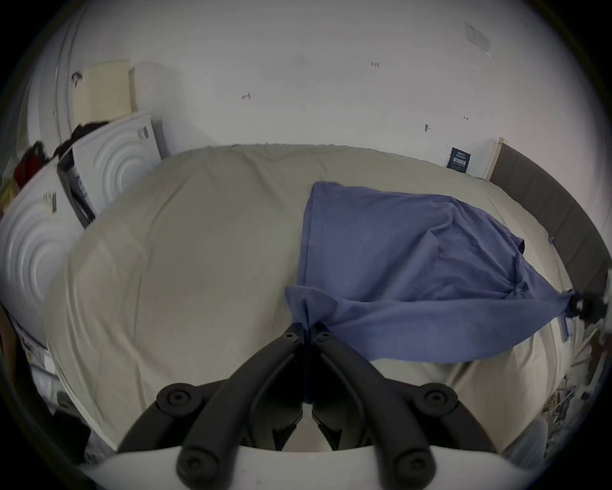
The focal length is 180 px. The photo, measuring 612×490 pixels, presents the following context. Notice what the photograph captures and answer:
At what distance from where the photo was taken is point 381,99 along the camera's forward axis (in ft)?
2.17

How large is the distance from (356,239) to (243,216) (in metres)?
0.21

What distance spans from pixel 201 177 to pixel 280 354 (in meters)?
0.58

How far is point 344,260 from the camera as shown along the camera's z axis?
0.24 meters

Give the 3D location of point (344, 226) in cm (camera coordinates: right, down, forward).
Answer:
(6.1, -3.1, 28.6)

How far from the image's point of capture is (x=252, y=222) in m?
0.32

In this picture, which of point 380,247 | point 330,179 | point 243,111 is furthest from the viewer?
point 243,111

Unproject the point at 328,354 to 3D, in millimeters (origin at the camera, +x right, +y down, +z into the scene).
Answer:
(10, 49, 72)

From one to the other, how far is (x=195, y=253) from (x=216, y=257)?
4.3 centimetres

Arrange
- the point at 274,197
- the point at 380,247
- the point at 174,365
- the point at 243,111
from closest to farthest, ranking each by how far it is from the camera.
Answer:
the point at 174,365 → the point at 380,247 → the point at 274,197 → the point at 243,111

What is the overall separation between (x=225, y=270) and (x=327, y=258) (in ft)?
0.48

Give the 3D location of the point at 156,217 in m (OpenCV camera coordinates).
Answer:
(-0.359, -0.067, 0.336)

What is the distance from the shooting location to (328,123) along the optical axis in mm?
789

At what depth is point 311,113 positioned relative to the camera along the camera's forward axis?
0.76m

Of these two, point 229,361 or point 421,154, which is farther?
point 421,154

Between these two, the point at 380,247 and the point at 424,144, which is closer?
the point at 380,247

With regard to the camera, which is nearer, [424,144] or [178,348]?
[178,348]

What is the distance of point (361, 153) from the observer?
691 millimetres

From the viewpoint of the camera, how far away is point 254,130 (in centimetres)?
82.8

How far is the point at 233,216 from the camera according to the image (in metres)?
0.33

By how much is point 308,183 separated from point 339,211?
16.2cm

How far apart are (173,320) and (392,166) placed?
767mm

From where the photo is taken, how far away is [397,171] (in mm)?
564
